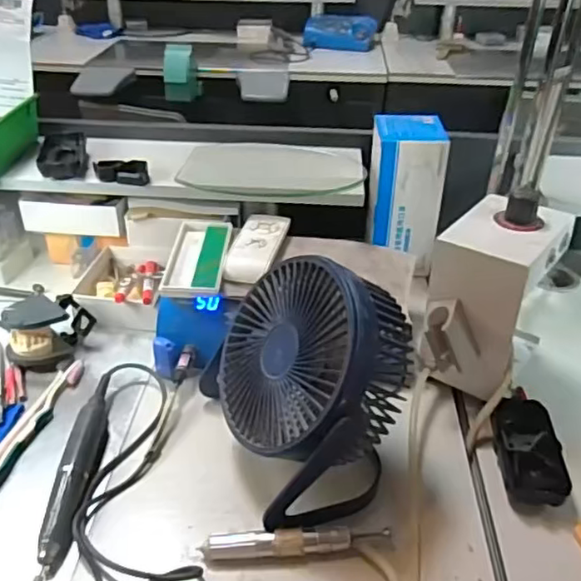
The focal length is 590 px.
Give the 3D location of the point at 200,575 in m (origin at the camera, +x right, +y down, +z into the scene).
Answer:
(-0.067, 0.211, 0.435)

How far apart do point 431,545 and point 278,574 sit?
0.403ft

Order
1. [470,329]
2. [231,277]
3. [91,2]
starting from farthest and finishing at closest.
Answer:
[91,2], [231,277], [470,329]

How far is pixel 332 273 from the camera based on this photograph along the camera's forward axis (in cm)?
46.3

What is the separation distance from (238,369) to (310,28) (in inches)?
65.08

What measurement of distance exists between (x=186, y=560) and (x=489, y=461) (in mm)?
274

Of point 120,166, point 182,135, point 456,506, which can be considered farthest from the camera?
point 182,135

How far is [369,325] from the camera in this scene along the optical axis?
17.20 inches

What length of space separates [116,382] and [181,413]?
8.6cm

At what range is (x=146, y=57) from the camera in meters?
2.061

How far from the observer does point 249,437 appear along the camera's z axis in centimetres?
48.2

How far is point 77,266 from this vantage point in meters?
0.774

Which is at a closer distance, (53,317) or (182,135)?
(53,317)

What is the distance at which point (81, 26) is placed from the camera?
207.2 cm

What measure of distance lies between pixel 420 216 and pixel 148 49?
5.383 feet

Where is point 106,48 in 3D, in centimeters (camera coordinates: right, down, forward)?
(-63.5, -82.9, 201.9)

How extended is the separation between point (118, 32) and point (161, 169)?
1.570 metres

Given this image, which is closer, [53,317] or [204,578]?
[204,578]

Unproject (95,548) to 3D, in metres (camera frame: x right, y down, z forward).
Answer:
(-0.150, 0.198, 0.448)

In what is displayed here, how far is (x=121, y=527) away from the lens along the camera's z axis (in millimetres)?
472

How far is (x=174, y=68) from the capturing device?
64.38 inches

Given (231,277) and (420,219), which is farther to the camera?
(420,219)

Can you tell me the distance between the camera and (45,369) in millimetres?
625
